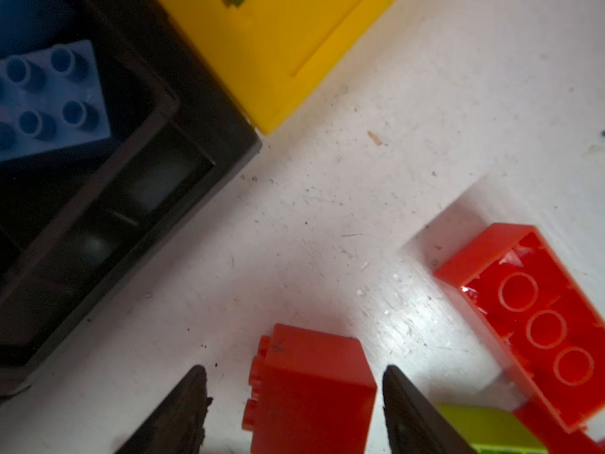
Which lateral direction in the image, right or left, should the stud-up lime brick at 493,430 be shifted to align with the gripper?

left

To put the blue lego at 14,107 where the stud-up lime brick at 493,430 is, should it go right or left in the photo?

right

Moving the stud-up lime brick at 493,430 toward the blue lego at 14,107: up or down, as seen in the picture?

up

